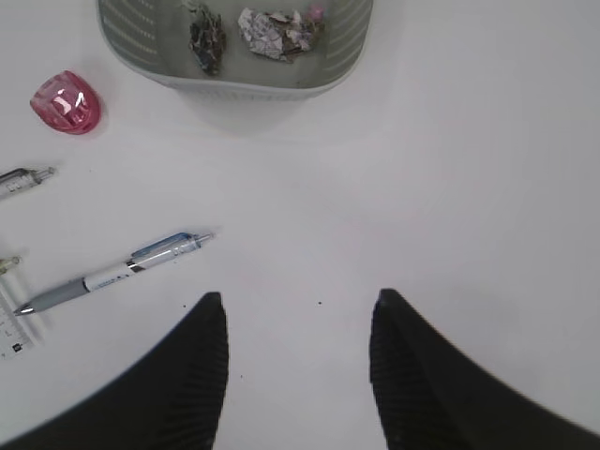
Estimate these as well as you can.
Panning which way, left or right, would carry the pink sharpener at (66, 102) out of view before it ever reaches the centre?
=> right
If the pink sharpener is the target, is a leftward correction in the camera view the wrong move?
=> no
